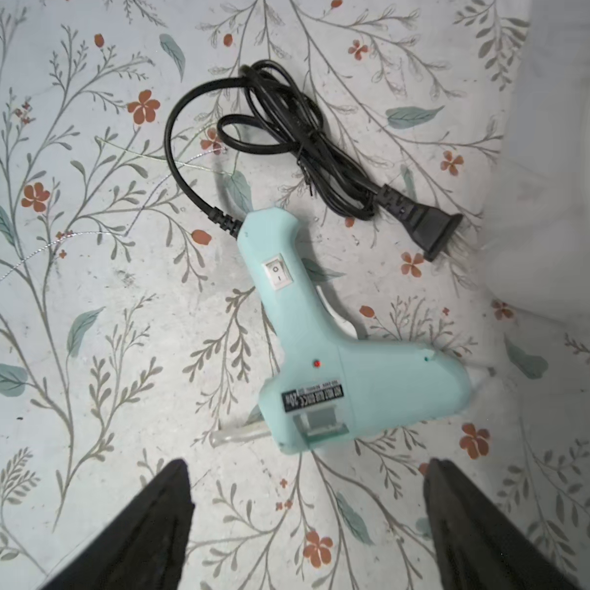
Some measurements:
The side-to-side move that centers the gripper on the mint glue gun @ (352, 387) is 17 millimeters right.
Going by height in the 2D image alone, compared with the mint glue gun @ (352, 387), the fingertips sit lower.
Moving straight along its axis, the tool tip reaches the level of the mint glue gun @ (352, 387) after 56 millimeters.
